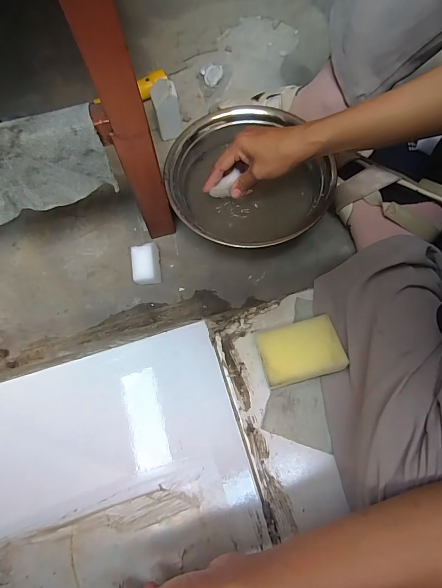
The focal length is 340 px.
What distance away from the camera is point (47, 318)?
18.99 inches

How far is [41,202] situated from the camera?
1.255 feet

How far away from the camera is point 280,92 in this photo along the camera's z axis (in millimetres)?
516

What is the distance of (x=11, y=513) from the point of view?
0.39 meters

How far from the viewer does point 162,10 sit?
69.2cm

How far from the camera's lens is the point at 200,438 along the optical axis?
420 mm

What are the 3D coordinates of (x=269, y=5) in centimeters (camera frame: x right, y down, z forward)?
(9.9, -58.5, 69.2)

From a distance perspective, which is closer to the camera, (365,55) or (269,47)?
(365,55)

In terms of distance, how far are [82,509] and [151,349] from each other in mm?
199

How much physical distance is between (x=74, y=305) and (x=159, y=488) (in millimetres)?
268

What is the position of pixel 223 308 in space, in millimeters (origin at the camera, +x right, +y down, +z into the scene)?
(4, 20, 481)

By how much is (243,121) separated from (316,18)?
0.37 m

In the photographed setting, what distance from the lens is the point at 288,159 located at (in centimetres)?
40.3

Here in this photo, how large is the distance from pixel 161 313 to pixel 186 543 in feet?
0.91

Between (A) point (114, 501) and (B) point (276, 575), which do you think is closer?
(B) point (276, 575)

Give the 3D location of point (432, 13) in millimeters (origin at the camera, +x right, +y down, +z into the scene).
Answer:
(226, -300, 361)

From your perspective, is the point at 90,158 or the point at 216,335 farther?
the point at 216,335

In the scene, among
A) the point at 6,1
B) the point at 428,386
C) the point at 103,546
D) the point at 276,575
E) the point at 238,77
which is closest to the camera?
the point at 276,575

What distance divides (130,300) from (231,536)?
1.044 feet

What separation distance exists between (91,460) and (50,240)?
1.054 ft

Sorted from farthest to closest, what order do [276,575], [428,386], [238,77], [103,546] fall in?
[238,77]
[103,546]
[428,386]
[276,575]

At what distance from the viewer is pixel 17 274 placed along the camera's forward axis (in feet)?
1.66

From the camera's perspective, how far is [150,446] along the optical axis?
0.42 metres
